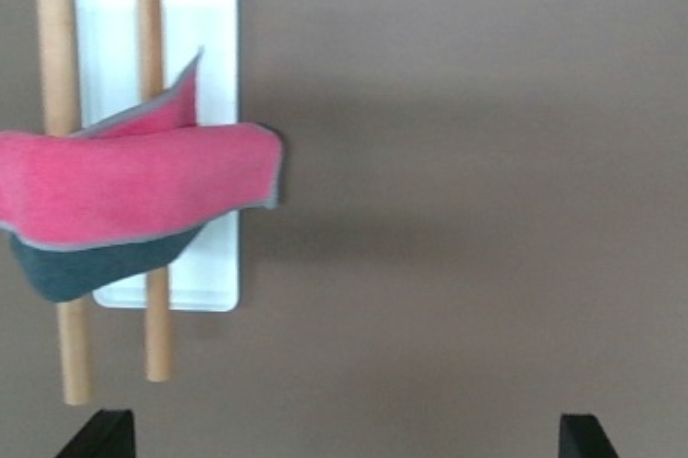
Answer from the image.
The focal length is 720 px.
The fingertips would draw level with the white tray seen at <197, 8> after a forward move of 336 millimetres.
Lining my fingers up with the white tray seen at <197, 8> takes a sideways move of 124 millimetres to the left.
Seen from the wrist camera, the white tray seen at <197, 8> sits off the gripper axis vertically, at 134 millimetres up.
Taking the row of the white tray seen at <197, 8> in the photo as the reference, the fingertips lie below it.
